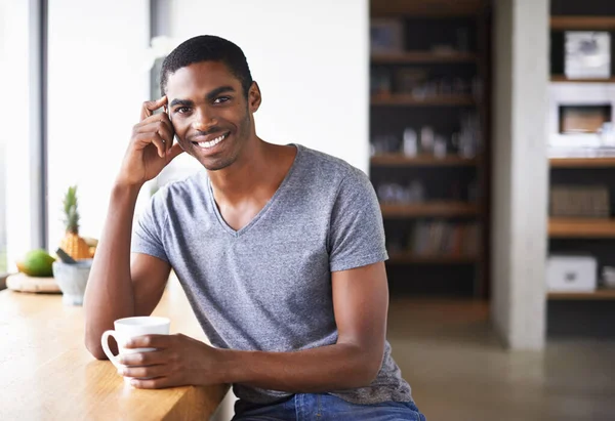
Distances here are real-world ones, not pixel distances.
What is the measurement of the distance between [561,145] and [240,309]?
4.35 metres

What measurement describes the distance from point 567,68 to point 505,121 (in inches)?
24.7

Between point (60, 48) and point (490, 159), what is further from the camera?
point (490, 159)

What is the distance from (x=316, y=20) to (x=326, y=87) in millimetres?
310

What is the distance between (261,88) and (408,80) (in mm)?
3740

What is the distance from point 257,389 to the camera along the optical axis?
1.67m

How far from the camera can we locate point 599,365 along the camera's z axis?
15.3 feet

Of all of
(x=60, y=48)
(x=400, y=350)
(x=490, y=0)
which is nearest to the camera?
(x=60, y=48)

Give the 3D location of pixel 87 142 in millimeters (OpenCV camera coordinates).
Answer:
(-959, -295, 3443)

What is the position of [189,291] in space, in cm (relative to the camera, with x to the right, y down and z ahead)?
(-26, 18, 173)

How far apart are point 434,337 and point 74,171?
293 cm

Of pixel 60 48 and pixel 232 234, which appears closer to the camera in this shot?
pixel 232 234

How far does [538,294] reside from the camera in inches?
201

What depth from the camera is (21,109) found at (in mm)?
3221

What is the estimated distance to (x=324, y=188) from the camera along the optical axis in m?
1.64

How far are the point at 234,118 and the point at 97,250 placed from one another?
1.32 ft

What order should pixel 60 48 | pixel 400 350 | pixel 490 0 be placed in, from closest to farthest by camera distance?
pixel 60 48 → pixel 400 350 → pixel 490 0

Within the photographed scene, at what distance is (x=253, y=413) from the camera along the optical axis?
1.67 metres

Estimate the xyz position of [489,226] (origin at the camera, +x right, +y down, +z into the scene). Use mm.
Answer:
(1658, 149, 7199)

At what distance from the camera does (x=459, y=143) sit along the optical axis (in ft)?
23.6

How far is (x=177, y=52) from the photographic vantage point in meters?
1.65

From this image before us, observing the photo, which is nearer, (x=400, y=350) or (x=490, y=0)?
(x=400, y=350)

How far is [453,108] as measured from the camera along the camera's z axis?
7352 millimetres
